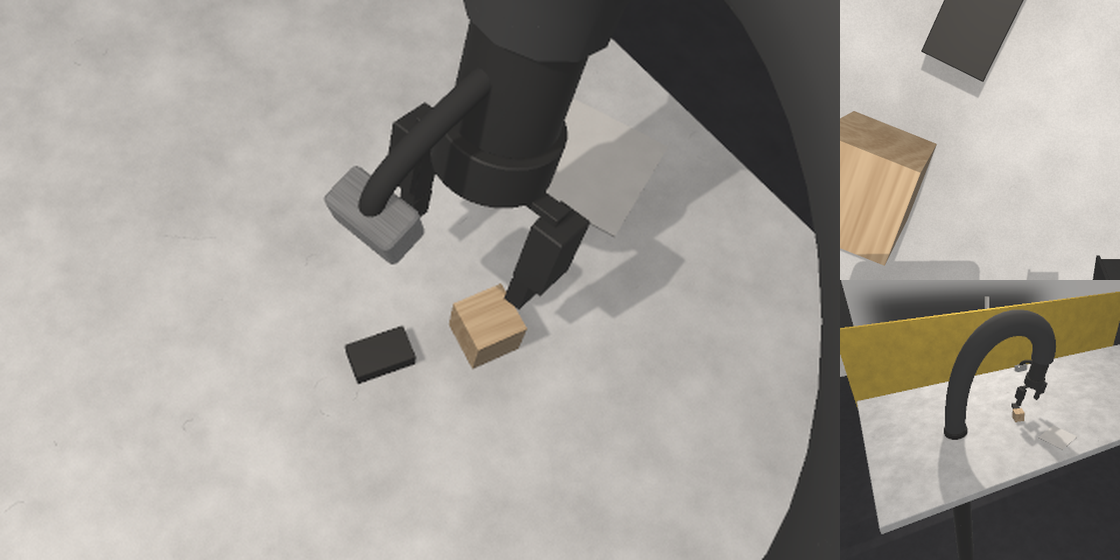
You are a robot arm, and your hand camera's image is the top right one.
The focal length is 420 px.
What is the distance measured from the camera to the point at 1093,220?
18.6 centimetres

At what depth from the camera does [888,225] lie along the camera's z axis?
0.490 feet

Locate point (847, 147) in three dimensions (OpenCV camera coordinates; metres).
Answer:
(-0.045, 0.003, 0.143)

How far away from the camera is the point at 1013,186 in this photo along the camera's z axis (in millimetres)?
184

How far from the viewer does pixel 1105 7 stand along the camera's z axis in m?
0.164

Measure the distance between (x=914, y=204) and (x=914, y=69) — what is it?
0.060 meters

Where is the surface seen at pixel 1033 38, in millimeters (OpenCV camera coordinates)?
(21, -41, 168)

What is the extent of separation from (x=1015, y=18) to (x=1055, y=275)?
114 mm

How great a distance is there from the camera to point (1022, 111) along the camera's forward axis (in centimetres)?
17.6

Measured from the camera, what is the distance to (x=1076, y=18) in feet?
0.543

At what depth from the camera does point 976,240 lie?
0.627ft

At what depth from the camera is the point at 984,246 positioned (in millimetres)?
192

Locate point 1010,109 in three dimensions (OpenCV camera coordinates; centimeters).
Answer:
(1.3, -1.3, 17.6)

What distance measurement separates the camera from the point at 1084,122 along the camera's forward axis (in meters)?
0.176
